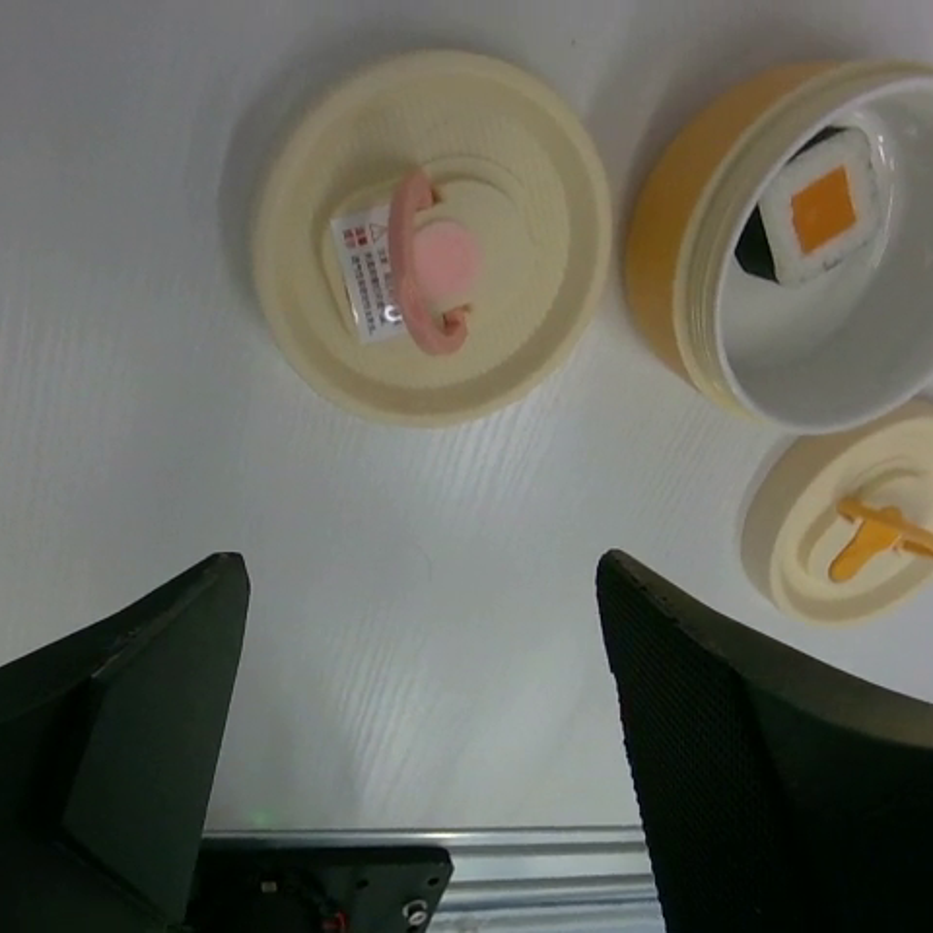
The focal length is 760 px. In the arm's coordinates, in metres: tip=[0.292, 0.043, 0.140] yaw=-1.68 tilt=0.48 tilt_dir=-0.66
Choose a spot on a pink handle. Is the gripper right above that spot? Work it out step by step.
Pink handle: at (436, 339)
Spot straight below the gripper: (329, 382)
Error right in the image: about 0.031 m
Error up in the image: about 0.017 m
Image right, in the arm's axes = (cos(yaw), sin(yaw)) = (cos(-1.68), sin(-1.68)) = (-0.109, -0.994)
Image up, in the arm's axes = (-sin(yaw), cos(yaw)) = (0.994, -0.109)
Move = error right * image right + error up * image up = 0.031 * (-0.109, -0.994) + 0.017 * (0.994, -0.109) = (0.014, -0.033) m
Target = tip + move = (0.292, 0.043) + (0.014, -0.033) = (0.306, 0.010) m
Length of the move = sqrt(0.014^2 + (-0.033)^2) = 0.036 m
Lined up (within 0.02 m)? 0.036 >= 0.02, so no
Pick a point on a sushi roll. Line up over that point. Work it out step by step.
Sushi roll: at (817, 214)
Spot straight below the gripper: (329, 382)
Error right in the image: about 0.156 m
Error up in the image: about 0.048 m
Image right, in the arm's axes = (cos(yaw), sin(yaw)) = (cos(-1.68), sin(-1.68)) = (-0.109, -0.994)
Image up, in the arm's axes = (-sin(yaw), cos(yaw)) = (0.994, -0.109)
Move = error right * image right + error up * image up = 0.156 * (-0.109, -0.994) + 0.048 * (0.994, -0.109) = (0.031, -0.160) m
Target = tip + move = (0.292, 0.043) + (0.031, -0.160) = (0.323, -0.117) m
Length of the move = sqrt(0.031^2 + (-0.160)^2) = 0.163 m
Lined up already (within 0.02 m)? 0.163 >= 0.02, so no
